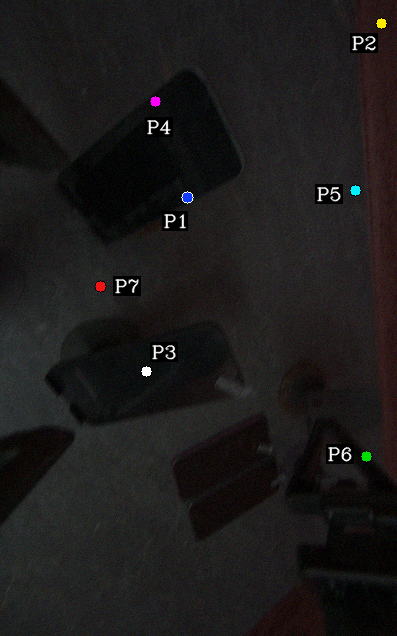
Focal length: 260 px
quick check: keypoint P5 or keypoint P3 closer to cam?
keypoint P3
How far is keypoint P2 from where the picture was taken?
0.345 meters
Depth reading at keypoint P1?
0.199 meters
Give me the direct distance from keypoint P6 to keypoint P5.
0.404 meters
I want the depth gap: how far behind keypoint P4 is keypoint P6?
0.025 meters
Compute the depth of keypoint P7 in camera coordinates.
0.281 meters
